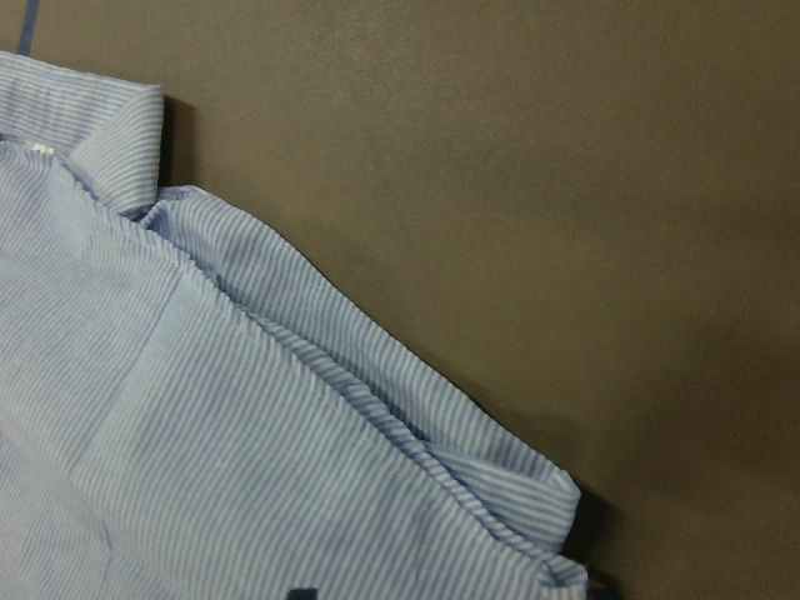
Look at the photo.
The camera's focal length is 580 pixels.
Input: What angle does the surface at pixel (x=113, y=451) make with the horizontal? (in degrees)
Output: 15
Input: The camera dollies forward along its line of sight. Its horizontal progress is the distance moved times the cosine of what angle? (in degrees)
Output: 62
